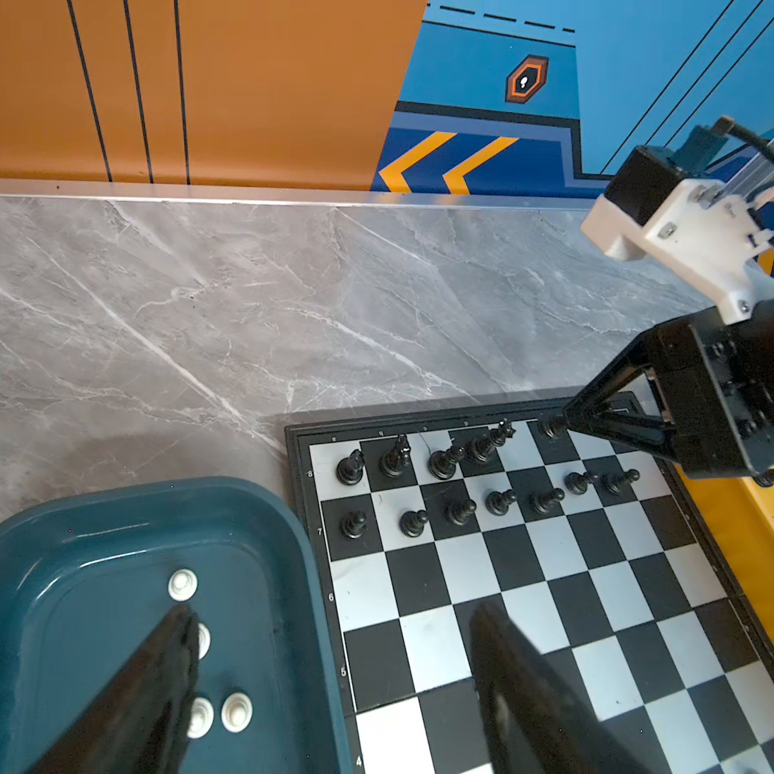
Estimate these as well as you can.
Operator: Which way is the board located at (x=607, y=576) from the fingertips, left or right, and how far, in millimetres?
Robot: 190 millimeters right to line up with the board.
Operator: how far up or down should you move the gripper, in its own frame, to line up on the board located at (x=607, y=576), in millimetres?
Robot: For the arm to point straight at the board located at (x=607, y=576), its up/down shift in the gripper's own frame is 160 millimeters down.
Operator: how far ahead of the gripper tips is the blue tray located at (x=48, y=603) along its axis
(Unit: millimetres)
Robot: It's 101 millimeters.
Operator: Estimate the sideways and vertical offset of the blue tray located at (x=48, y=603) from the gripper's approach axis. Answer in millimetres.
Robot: It's 155 millimeters left and 120 millimeters down in the gripper's frame.
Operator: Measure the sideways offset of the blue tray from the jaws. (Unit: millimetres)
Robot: I'd say 155 millimeters left.
